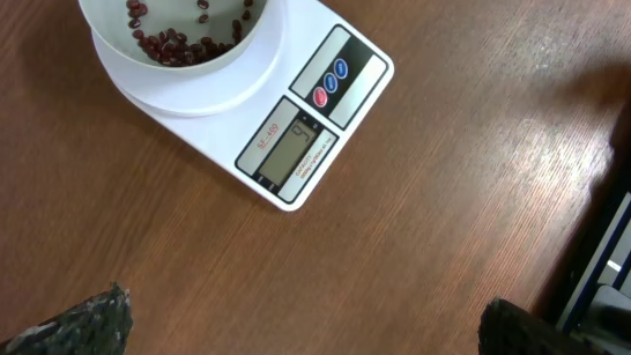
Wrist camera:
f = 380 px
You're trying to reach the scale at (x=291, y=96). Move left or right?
My answer: left.
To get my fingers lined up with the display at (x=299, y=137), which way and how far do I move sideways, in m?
0.009 m to the left, approximately.
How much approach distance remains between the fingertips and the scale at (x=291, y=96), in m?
Looks like 0.226 m.
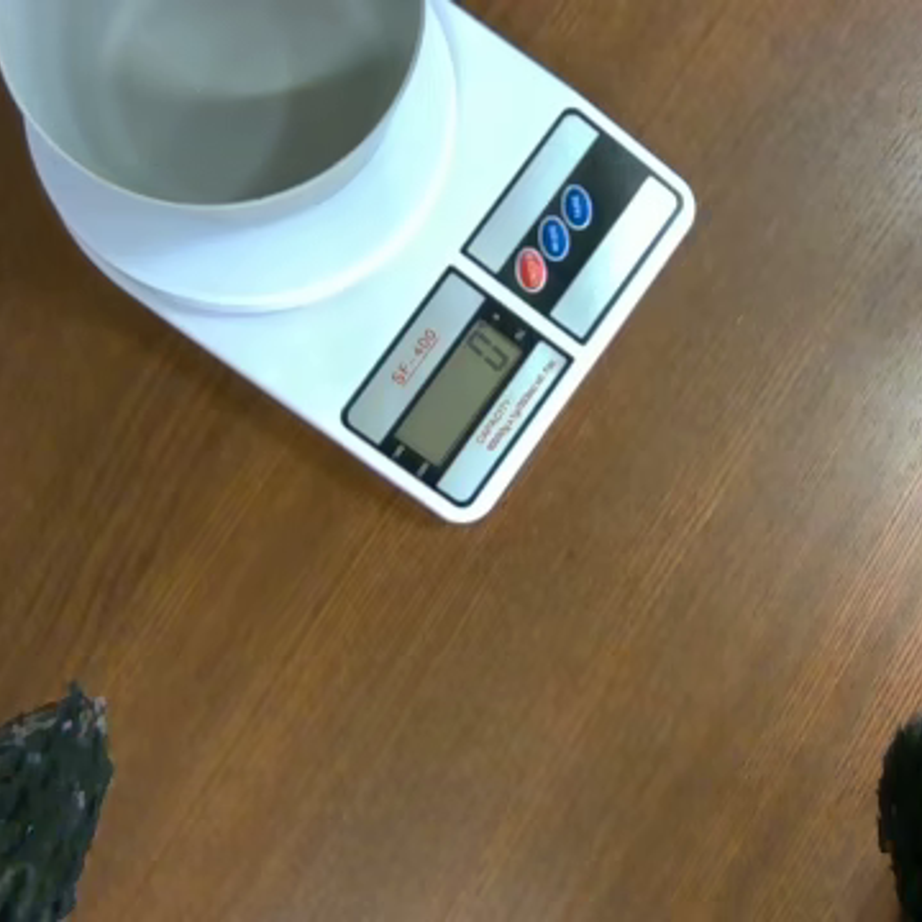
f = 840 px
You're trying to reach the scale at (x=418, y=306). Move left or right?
My answer: left.
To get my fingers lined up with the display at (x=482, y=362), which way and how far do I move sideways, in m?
0.009 m to the left, approximately.
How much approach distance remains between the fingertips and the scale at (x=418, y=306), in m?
Looks like 0.217 m.
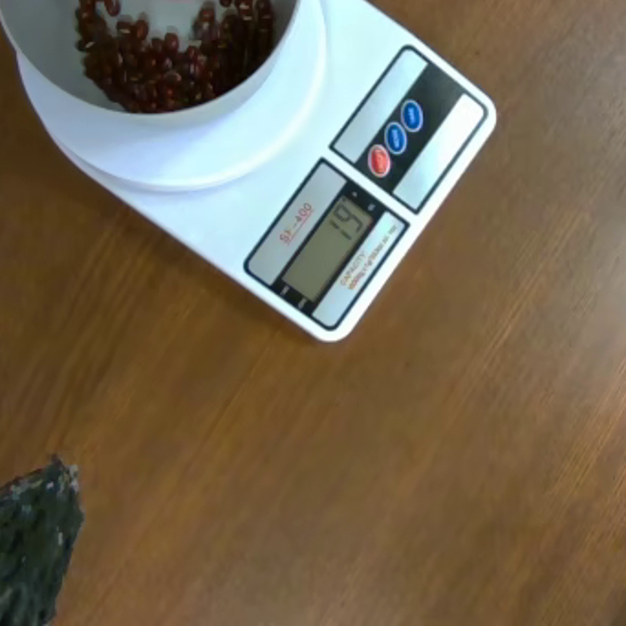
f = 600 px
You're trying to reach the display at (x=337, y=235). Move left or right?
My answer: left.
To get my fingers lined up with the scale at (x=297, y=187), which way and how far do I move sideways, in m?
0.033 m to the left, approximately.
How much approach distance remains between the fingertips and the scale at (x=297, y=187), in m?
Looks like 0.217 m.
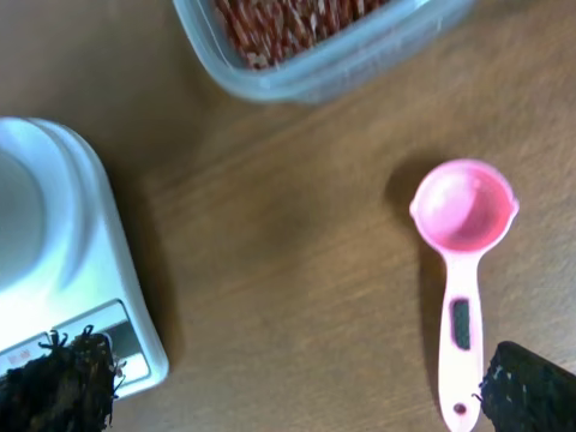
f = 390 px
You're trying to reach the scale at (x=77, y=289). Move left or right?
My answer: left.
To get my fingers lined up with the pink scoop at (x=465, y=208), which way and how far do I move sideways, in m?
0.085 m to the right, approximately.
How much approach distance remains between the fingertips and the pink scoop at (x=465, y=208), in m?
Looks like 0.120 m.
